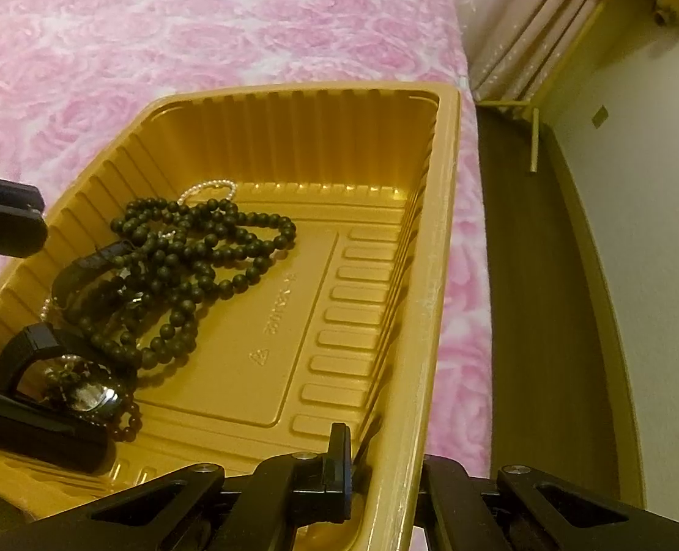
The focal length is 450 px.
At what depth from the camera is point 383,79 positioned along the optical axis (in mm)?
515

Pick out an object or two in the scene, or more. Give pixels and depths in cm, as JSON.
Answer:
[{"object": "ribbed gold plastic tray", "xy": [438, 245], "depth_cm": 14.6}, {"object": "dark-strapped wristwatch", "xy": [77, 386], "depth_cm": 17.7}, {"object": "pink rose-patterned blanket", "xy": [127, 38], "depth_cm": 45.0}]

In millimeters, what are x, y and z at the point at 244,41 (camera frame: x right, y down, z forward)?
(-118, -293, 507)

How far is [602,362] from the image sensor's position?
119.1 centimetres

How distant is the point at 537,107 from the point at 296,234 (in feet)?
5.99

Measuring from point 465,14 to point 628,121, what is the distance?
0.75 meters

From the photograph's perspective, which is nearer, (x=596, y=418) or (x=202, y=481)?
(x=202, y=481)

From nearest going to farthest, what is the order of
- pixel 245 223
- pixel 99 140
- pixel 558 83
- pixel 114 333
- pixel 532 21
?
1. pixel 114 333
2. pixel 245 223
3. pixel 99 140
4. pixel 532 21
5. pixel 558 83

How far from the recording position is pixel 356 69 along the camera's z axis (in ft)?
1.68

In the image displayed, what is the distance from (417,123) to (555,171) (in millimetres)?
1770

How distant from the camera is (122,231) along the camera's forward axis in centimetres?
23.3

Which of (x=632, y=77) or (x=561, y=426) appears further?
(x=632, y=77)

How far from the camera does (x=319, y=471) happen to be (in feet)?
0.31

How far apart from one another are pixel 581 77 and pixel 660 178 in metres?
0.74

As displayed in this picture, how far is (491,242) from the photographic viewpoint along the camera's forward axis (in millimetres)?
1347

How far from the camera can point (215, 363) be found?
20.4 cm

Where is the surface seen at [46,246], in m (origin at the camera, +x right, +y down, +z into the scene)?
(-0.152, -0.019, 0.203)

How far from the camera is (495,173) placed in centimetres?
159.9
